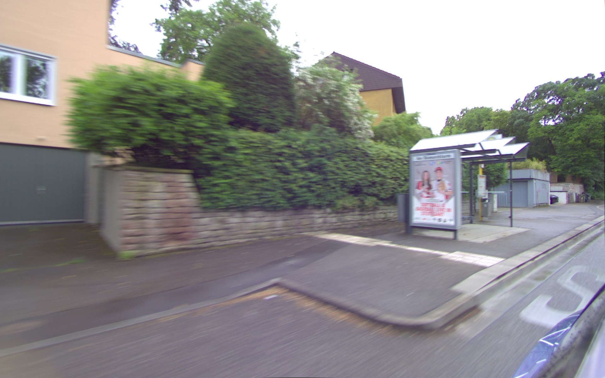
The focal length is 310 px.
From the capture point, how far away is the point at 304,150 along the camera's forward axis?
28.2ft

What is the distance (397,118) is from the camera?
13.1 meters

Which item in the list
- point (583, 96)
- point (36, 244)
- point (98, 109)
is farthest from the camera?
point (583, 96)

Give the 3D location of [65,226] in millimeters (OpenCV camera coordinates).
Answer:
(-6616, 1139, 8893)

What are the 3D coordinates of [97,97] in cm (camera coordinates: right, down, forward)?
(-377, -158, 586)

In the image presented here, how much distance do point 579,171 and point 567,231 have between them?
43.7 m

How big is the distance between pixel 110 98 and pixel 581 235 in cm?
1255

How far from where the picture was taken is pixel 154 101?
6.11 metres

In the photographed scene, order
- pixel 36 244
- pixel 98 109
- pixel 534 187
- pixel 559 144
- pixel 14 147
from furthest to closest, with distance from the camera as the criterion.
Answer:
1. pixel 559 144
2. pixel 534 187
3. pixel 14 147
4. pixel 36 244
5. pixel 98 109

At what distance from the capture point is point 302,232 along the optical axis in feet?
29.3

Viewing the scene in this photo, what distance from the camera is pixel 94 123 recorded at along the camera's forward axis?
20.8 ft

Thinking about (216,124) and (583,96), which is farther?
(583,96)

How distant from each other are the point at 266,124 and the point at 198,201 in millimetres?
2698

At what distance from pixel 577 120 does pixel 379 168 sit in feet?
152

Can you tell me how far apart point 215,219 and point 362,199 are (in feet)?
18.0

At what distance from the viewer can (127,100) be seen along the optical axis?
230 inches

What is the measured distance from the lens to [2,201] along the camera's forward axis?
8.55 metres

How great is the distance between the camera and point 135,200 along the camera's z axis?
6.11 meters

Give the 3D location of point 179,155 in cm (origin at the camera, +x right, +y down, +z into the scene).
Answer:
(-287, -71, 755)

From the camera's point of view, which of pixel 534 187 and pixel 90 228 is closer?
pixel 90 228

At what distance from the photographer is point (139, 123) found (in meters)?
5.86

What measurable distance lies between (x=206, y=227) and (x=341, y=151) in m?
4.84

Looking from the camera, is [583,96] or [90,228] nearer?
[90,228]
